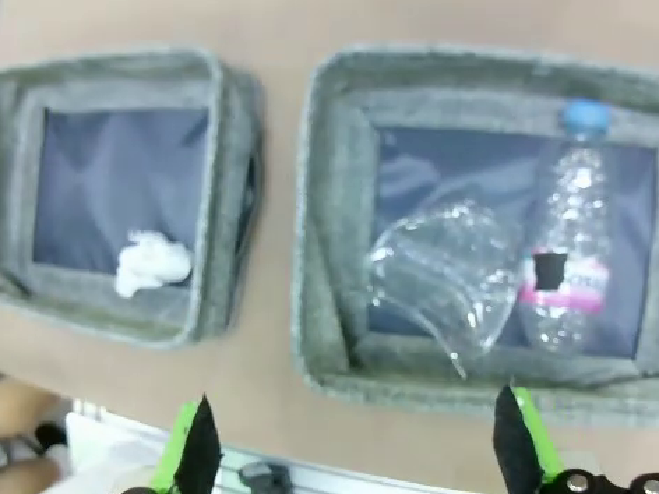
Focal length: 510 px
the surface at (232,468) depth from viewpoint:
540 millimeters
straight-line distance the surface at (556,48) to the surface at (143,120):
348 millimeters
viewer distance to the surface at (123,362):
428 millimeters
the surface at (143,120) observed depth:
416 millimeters
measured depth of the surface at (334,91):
334 millimeters
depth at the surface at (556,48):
359 millimeters
